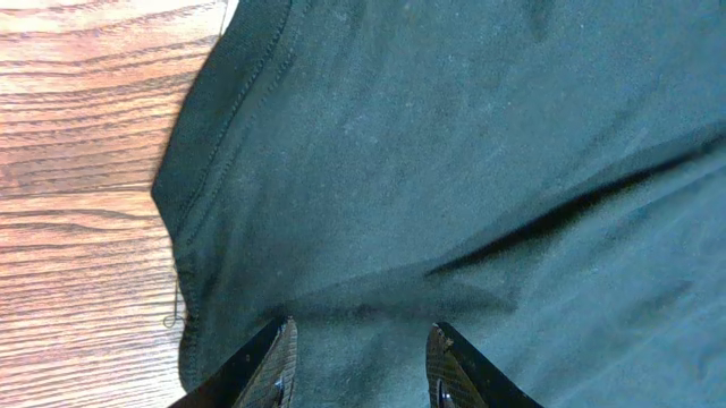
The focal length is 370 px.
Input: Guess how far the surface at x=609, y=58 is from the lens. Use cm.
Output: 20.2 cm.
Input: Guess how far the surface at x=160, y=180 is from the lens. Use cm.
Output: 15.9 cm.
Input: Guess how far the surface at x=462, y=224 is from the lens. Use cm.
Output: 20.6 cm.
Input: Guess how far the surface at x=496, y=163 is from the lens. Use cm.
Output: 20.2 cm.
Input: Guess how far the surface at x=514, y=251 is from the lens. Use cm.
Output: 21.7 cm.
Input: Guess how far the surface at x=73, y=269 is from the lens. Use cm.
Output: 16.0 cm.
